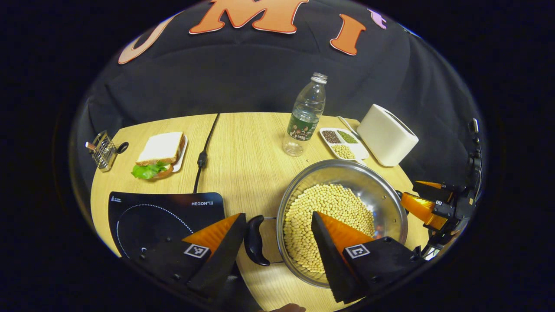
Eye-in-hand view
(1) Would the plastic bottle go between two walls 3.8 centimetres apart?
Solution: No
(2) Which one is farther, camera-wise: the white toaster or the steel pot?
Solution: white toaster
